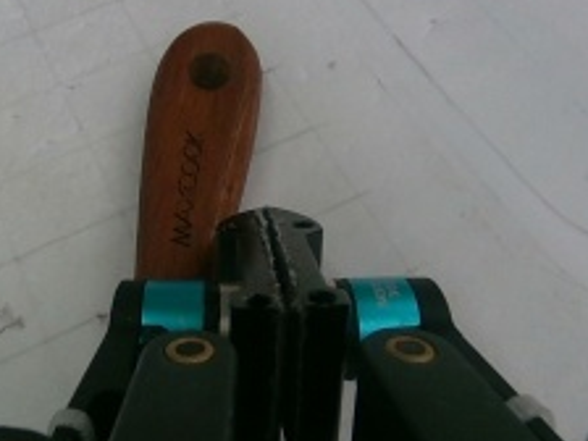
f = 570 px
Measure the straight-line distance from the surface at <116, 387> to the surface at <389, 392>. Answer in a sentence. Answer: It comes to 3.3 centimeters.
At what distance from the camera does the surface at <143, 360> appear? Tell me briefly. Answer: Around 6.4 centimeters.
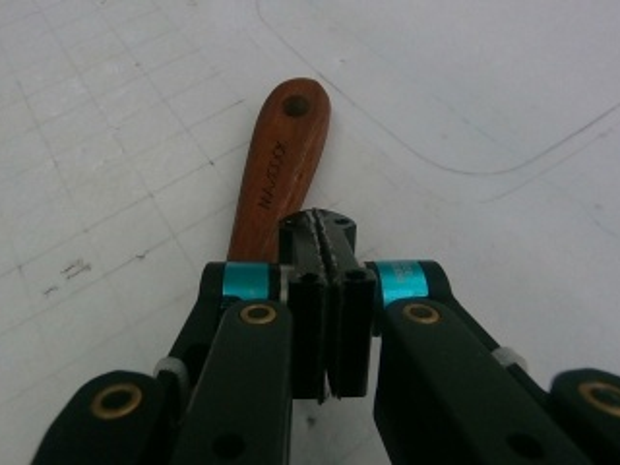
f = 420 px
Measure the straight-line distance from the surface at <78, 274> to the surface at <105, 433>. Answer in a sentence. Answer: It comes to 8.9 centimeters.
At what distance from the camera does the surface at <400, 33> appear? Tell me briefly. Answer: Around 17.4 centimeters.
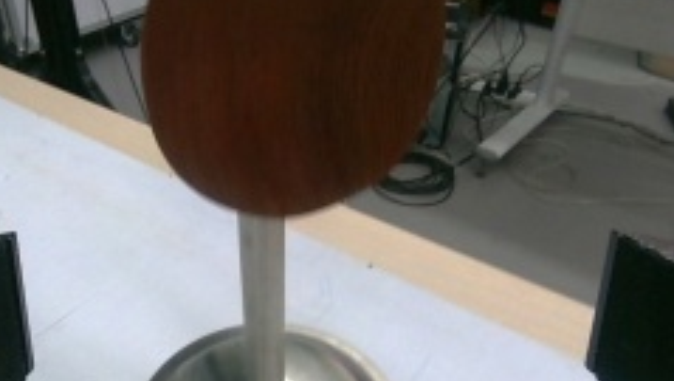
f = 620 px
Measure the straight-line distance from the surface at <576, 145> to the surface at <446, 159>. Answer in a sentence. Answer: It comes to 42.0 centimeters.
At what distance from the camera does the surface at <446, 283> appear? Tell me briefly. Answer: Around 44.6 centimeters.
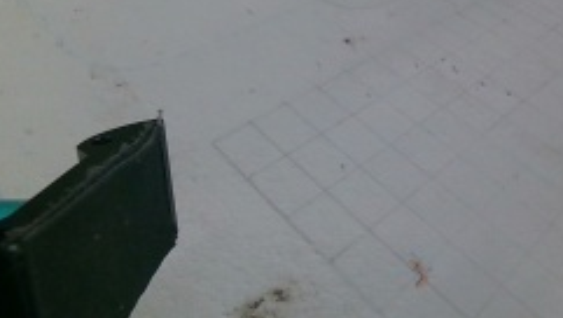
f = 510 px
Measure the straight-line distance from the surface at <346, 83> to the surface at <503, 97>. Answer in a sentence. Answer: It comes to 8.2 centimeters.
At what distance from the camera does the surface at <276, 312> appear? Tell me briefly. Answer: Around 16.9 centimeters.
